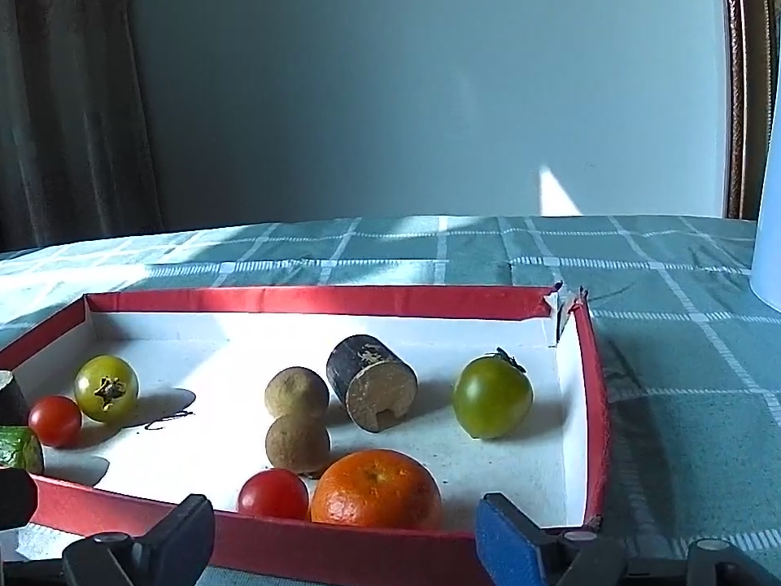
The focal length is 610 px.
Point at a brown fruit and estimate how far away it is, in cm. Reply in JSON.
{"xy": [295, 440], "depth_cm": 24.7}
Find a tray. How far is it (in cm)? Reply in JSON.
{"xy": [205, 352], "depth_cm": 36.6}
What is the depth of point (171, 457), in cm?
27.1
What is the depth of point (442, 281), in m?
0.45
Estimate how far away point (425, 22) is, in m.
0.97
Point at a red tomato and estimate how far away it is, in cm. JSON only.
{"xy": [277, 495], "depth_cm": 20.1}
